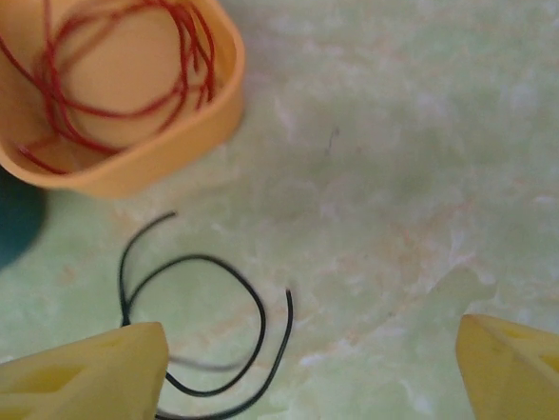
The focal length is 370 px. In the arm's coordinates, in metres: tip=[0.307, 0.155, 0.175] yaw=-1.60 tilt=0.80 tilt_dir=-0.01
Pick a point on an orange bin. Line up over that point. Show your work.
Orange bin: at (134, 67)
Where the gripper would land: (317, 335)
Gap right in the picture ~ -0.145 m
Gap up in the picture ~ 0.211 m
Picture right, in the arm's axes = (cos(yaw), sin(yaw)) = (cos(-1.60), sin(-1.60)) = (-0.029, -1.000)
Picture up, in the arm's axes = (-sin(yaw), cos(yaw)) = (1.000, -0.029)
Move = gap right * picture right + gap up * picture up = -0.145 * (-0.029, -1.000) + 0.211 * (1.000, -0.029) = (0.215, 0.139) m
Goal = tip + move = (0.307, 0.155) + (0.215, 0.139) = (0.522, 0.294) m
Distance to move = sqrt(0.215**2 + 0.139**2) = 0.256 m
Lined up to begin with (within 0.02 m)? 0.256 >= 0.02, so no
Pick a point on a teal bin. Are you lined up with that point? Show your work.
Teal bin: at (20, 200)
Where the gripper would land: (317, 335)
Gap right in the picture ~ -0.185 m
Gap up in the picture ~ 0.083 m
Picture right, in the arm's axes = (cos(yaw), sin(yaw)) = (cos(-1.60), sin(-1.60)) = (-0.029, -1.000)
Picture up, in the arm's axes = (-sin(yaw), cos(yaw)) = (1.000, -0.029)
Move = gap right * picture right + gap up * picture up = -0.185 * (-0.029, -1.000) + 0.083 * (1.000, -0.029) = (0.088, 0.183) m
Goal = tip + move = (0.307, 0.155) + (0.088, 0.183) = (0.395, 0.338) m
Distance to move = sqrt(0.088**2 + 0.183**2) = 0.203 m
Lined up (within 0.02 m)? 0.203 >= 0.02, so no
